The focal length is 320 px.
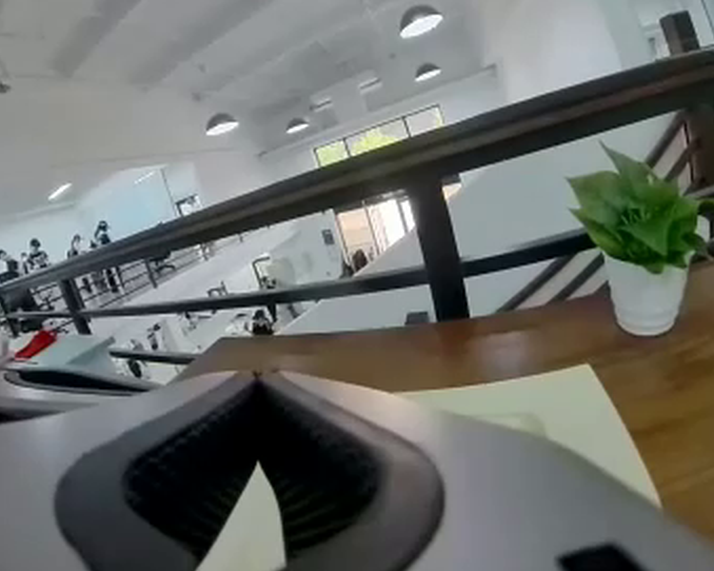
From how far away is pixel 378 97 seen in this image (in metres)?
5.48

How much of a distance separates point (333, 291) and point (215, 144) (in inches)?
206.79

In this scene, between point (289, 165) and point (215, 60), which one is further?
point (289, 165)

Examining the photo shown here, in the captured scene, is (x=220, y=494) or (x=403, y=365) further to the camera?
(x=403, y=365)

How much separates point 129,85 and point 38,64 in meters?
1.49

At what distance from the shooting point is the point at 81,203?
150.52 inches

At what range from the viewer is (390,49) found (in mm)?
4864

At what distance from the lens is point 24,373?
0.308ft

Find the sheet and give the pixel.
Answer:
(239, 555)

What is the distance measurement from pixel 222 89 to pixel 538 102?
5.61 m

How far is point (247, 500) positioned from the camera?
0.28 m

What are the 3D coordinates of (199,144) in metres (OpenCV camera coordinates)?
(-2.543, -2.318, 4.457)

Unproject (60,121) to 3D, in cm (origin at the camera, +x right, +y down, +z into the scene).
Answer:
(-375.5, -203.7, 256.0)

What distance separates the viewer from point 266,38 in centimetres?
357.3

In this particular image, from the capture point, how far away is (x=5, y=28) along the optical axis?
3.855 feet

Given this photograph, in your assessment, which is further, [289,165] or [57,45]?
[289,165]

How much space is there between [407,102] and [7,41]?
614.8cm

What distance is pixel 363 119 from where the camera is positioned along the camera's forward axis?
5546 millimetres
